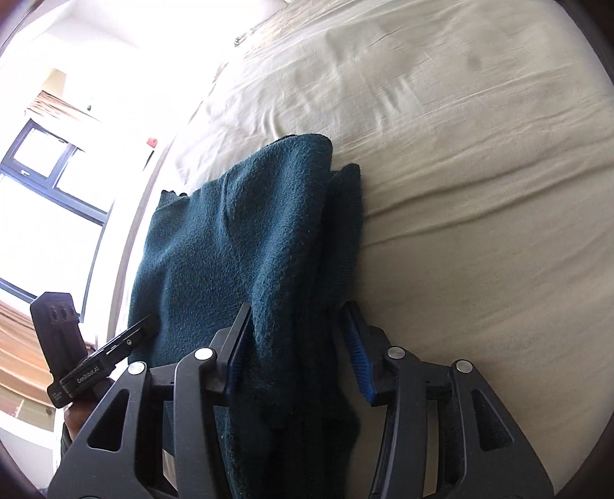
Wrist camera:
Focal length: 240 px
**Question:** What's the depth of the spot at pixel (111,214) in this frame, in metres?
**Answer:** 1.748 m.

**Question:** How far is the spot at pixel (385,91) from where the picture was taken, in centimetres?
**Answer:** Estimated at 14.9 cm.

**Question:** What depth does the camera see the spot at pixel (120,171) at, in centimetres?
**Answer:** Estimated at 186.0 cm.

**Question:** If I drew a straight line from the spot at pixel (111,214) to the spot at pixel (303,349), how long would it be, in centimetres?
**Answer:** roughly 250.0 cm

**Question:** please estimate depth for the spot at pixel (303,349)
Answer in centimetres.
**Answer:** Close to 9.1 cm.

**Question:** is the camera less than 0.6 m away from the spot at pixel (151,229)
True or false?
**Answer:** true

